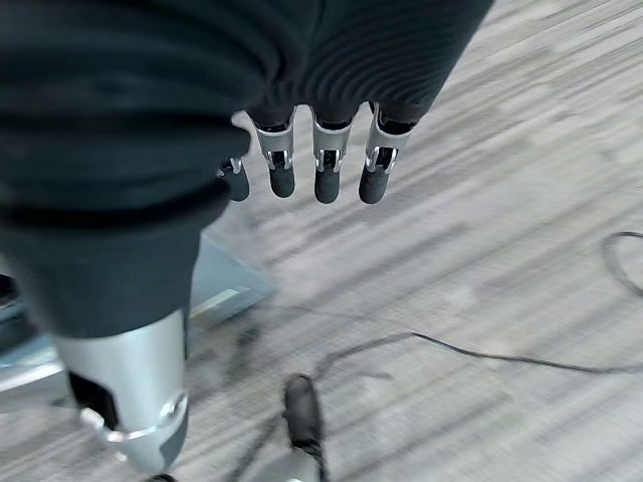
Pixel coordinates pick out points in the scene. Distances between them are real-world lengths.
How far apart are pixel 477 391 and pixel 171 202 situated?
2.086 feet

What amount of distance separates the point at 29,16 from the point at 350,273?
0.603 meters

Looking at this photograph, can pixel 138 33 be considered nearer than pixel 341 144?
Yes

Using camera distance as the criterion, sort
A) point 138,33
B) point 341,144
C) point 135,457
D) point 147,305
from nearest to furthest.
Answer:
1. point 138,33
2. point 147,305
3. point 135,457
4. point 341,144

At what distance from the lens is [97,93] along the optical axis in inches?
1.79

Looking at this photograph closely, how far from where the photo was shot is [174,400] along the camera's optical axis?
8.4 cm

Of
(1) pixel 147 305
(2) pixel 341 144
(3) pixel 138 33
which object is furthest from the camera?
(2) pixel 341 144

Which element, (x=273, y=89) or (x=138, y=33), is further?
(x=273, y=89)

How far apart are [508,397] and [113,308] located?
65.9cm

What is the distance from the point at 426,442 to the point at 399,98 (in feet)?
1.970

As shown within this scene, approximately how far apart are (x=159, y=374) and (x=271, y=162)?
0.122 meters

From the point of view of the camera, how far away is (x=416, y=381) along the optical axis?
56.4 cm

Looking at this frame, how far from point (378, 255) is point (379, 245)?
0.070ft

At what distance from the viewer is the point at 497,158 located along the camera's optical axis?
0.676 m

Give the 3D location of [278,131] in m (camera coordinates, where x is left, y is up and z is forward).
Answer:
(0.012, 0.055, 0.141)

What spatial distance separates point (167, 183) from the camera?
58 millimetres

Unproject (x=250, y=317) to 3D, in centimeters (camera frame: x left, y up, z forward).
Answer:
(11.0, -12.3, 61.6)

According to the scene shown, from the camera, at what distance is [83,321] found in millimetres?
61

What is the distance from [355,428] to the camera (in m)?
0.552

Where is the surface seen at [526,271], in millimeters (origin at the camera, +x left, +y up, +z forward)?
(-414, -32, 599)

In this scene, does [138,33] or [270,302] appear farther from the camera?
[270,302]

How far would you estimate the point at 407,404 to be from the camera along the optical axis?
0.556 meters

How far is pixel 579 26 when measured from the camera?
767mm
